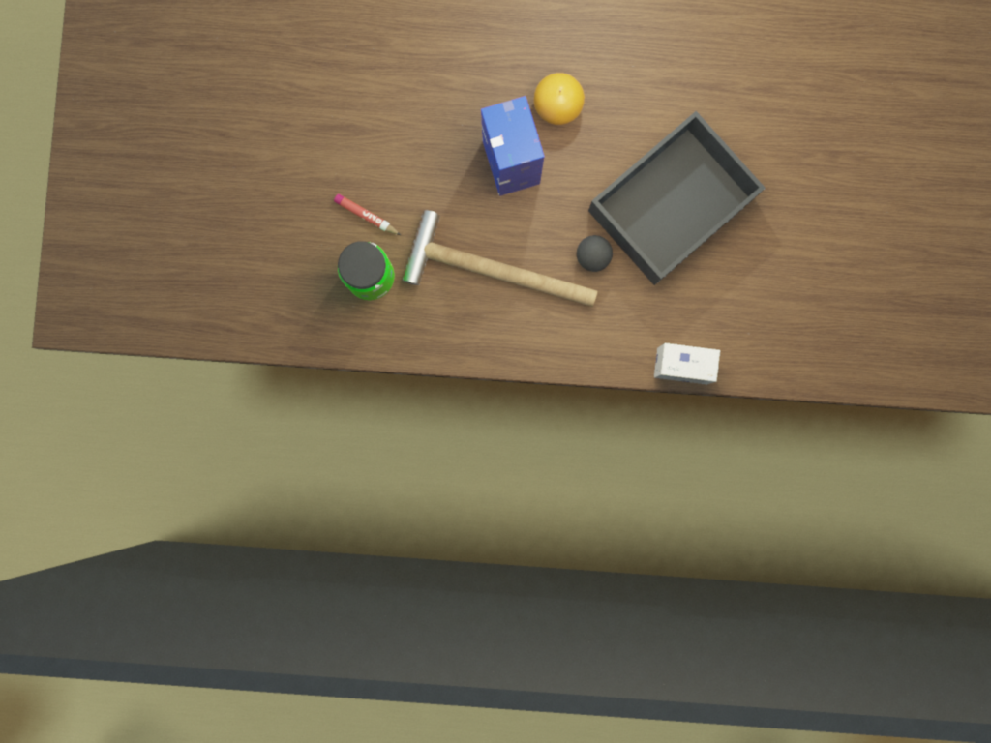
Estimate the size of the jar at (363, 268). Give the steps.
Actual size ~ 9.3 cm
Endpoints: (348, 245), (382, 296)
Size in pixels = sqrt((382 - 348)**2 + (296 - 245)**2) = 61 px
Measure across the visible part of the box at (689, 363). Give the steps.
Actual size ~ 8.7 cm
Endpoints: (656, 360), (717, 367)
Size in pixels = sqrt((717 - 656)**2 + (367 - 360)**2) = 61 px
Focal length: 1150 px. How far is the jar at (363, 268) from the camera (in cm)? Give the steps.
Depth = focal length * actual size / size in pixels = 1150 * 9.3 / 61 = 175.3 cm
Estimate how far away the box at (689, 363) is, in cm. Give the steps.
Depth = focal length * actual size / size in pixels = 1150 * 8.7 / 61 = 164.0 cm
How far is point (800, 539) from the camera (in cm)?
247.3
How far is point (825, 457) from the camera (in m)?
2.485
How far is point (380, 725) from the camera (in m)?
2.448
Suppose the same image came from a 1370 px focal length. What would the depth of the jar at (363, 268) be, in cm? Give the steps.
Depth = focal length * actual size / size in pixels = 1370 * 9.3 / 61 = 208.9 cm
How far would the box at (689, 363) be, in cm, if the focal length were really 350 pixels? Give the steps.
Depth = focal length * actual size / size in pixels = 350 * 8.7 / 61 = 49.9 cm
